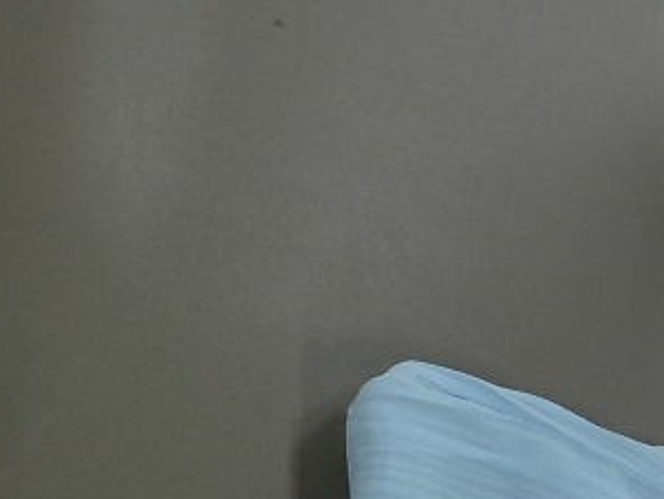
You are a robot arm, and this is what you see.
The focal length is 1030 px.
[request] how far is point <444, 352> from point <662, 451> in real life
(in cm)
[reply] 9.4 centimeters
[request] Compare the depth of point <111, 279> and point <464, 241>. Which is farther?
[reply] point <464, 241>
[request] What's the range from the camera to point <47, 76>? (in cm)
[reply] 31.4 centimeters
[request] So how far away from us is point <490, 87> in this picture? (in cm)
[reply] 40.9 centimeters
[request] Point <290, 493> vs point <662, 451>: is the first one nearer the camera? Yes or no?
[reply] yes
[request] Estimate how far point <47, 76> lies from point <290, 493> in the physical scene. (in cm)
[reply] 14.6 centimeters
[request] distance from camera to point <444, 352>? (in cm)
[reply] 34.7 centimeters
